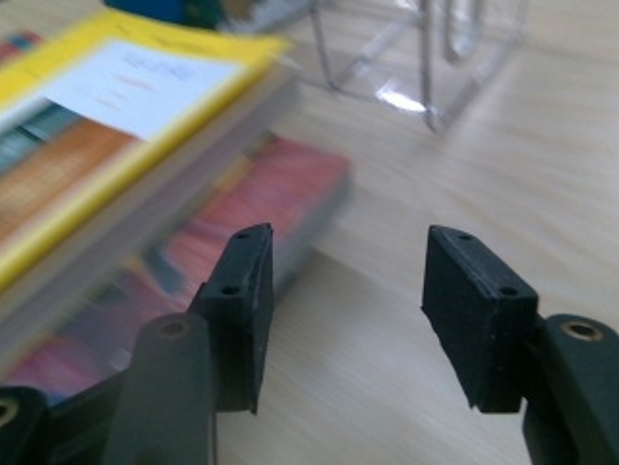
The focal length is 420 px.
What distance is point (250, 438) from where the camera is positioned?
15.5 cm

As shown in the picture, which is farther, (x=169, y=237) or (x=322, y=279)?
(x=322, y=279)

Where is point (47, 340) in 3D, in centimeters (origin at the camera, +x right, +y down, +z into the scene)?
(-8.0, 3.3, 12.8)

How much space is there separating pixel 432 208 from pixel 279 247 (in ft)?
0.33

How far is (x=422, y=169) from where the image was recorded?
224 mm

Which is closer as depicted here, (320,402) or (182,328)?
(182,328)

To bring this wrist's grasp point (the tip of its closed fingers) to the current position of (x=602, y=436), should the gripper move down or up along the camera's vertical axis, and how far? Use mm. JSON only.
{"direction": "down", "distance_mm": 17}

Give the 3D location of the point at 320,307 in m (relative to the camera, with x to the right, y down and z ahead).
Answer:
(0.005, 0.032, 0.183)

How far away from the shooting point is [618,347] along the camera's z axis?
61 millimetres

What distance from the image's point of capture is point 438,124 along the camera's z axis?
244 millimetres

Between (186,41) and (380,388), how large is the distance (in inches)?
6.53

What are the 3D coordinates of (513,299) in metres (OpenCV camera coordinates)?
(0.034, 0.011, 0.069)

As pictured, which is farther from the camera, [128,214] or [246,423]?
[246,423]

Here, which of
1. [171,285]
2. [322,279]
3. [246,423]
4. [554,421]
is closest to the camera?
[554,421]

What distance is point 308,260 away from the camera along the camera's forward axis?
0.20 m

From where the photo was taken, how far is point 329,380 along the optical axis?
16.3cm

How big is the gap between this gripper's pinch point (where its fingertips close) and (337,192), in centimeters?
4.7

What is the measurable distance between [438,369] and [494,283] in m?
0.10

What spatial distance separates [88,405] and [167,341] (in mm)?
14

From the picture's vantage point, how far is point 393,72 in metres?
0.28

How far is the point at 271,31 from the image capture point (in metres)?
0.34

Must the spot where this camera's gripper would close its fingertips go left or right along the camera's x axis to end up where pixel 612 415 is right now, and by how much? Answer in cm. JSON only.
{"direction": "right", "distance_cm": 2.7}

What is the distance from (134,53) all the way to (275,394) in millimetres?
159

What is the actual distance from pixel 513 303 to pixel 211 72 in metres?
0.14

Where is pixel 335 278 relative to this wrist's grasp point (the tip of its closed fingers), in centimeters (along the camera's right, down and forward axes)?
(0.2, 1.4, 7.9)

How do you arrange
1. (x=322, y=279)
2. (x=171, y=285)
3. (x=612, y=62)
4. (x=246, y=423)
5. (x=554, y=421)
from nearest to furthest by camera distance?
1. (x=554, y=421)
2. (x=171, y=285)
3. (x=246, y=423)
4. (x=322, y=279)
5. (x=612, y=62)

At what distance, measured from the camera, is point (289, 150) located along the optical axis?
0.16 meters
